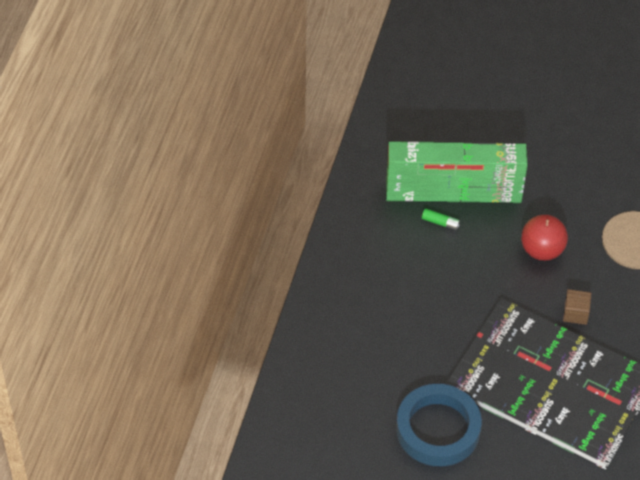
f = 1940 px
If I'm looking through this camera, how far away is the block at pixel (577, 306)?
(A) 2.53 metres (B) 1.19 metres
Answer: A
What's the straight distance from the battery at pixel (440, 219) over to the block at pixel (577, 306)?
(A) 0.36 metres (B) 0.56 metres (C) 0.23 metres (D) 0.87 metres
Answer: C
What's the straight distance from the box at pixel (456, 172) over to point (562, 412)?
(A) 0.21 metres (B) 0.37 metres
Answer: B
What is the distance between the camera and the box at pixel (456, 172)?
(A) 1.28 metres (B) 2.62 metres
Answer: B
Point (290, 6) and the battery at pixel (440, 219): which of them is farther from the lens?
(A) the battery at pixel (440, 219) (B) point (290, 6)
Answer: B
For this image, is point (578, 453) less than 3.3 metres away from the camera?
(A) Yes (B) No
Answer: A
